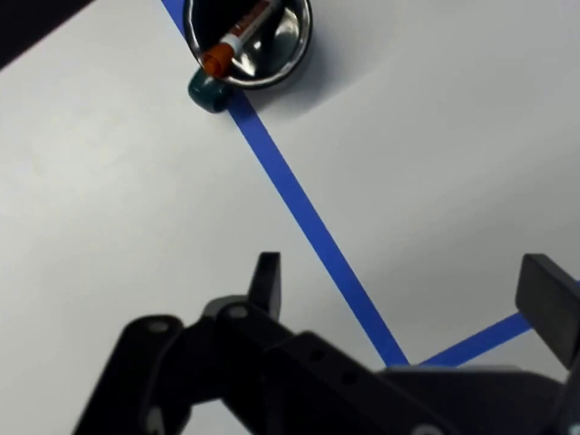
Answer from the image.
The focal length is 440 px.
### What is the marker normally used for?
Writing or drawing

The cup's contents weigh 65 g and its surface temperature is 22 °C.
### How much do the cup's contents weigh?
65 g

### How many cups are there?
One cup

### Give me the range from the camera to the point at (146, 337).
0.105 m.

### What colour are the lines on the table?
The lines on the table are blue.

